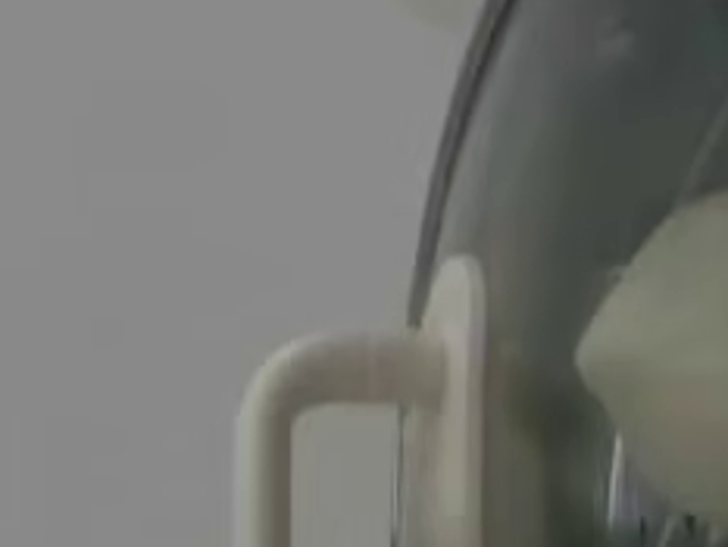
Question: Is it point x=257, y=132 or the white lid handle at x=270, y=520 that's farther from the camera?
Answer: point x=257, y=132

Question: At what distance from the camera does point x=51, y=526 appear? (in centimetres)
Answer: about 51.4cm

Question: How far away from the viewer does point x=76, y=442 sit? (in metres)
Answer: about 0.532m

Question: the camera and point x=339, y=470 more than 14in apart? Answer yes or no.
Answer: yes

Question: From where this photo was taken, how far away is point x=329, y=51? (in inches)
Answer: about 25.1in

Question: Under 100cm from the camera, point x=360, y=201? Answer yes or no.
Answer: yes

